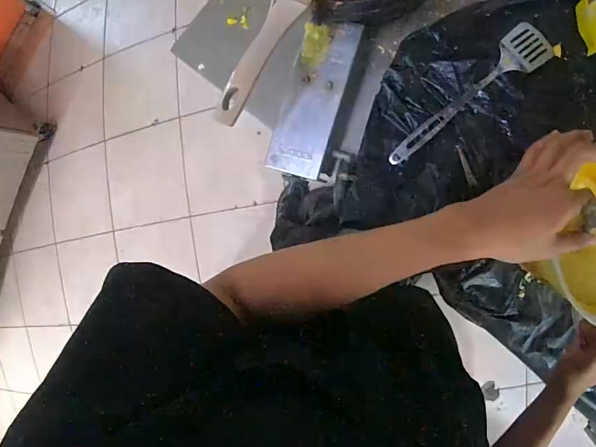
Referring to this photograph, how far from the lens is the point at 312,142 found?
0.597m

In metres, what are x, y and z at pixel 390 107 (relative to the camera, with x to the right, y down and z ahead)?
(0.138, -0.180, 0.621)

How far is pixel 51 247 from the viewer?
1.729 meters

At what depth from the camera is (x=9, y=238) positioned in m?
1.714

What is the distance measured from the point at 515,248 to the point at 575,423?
1440mm

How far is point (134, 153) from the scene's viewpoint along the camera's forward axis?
5.370 ft

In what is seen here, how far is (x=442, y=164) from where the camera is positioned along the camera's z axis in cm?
61.4

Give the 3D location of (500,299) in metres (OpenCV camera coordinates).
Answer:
(0.307, 0.113, 0.584)

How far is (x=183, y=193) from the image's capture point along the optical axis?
1.600 metres

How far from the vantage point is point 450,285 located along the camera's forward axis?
60.9 cm

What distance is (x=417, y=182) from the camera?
62.6 centimetres

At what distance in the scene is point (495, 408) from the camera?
1.335m

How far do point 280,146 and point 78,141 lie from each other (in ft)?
4.766

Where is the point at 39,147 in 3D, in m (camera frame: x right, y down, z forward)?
(-1.233, -0.373, 1.711)
